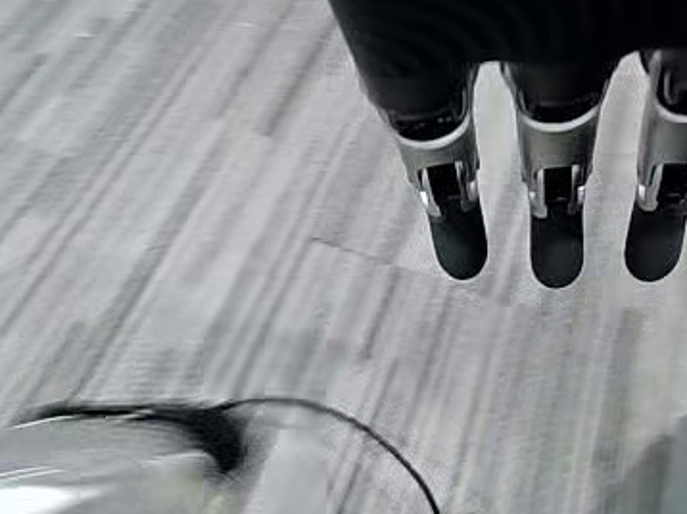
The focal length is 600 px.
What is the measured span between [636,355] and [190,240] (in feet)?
1.75

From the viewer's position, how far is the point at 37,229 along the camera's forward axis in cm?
76.0

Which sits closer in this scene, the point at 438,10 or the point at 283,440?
the point at 438,10

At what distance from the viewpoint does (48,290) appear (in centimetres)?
70.9

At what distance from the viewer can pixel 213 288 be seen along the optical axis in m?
0.71

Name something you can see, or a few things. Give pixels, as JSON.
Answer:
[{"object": "floor", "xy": [123, 233]}]

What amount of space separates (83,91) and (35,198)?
0.587 ft

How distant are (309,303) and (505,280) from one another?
23.5cm

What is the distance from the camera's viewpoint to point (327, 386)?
25.84 inches

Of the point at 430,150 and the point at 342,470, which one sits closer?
the point at 430,150

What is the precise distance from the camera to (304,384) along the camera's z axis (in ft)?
2.16

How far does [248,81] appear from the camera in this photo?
0.89 m

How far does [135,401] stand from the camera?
638 millimetres

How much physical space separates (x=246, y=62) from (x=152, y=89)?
0.416ft

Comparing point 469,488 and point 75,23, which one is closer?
point 469,488

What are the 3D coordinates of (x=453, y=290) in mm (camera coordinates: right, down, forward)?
(131, 39, 706)

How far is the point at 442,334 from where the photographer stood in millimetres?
678

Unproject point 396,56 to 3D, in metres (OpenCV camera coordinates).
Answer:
(0.007, -0.023, 0.074)
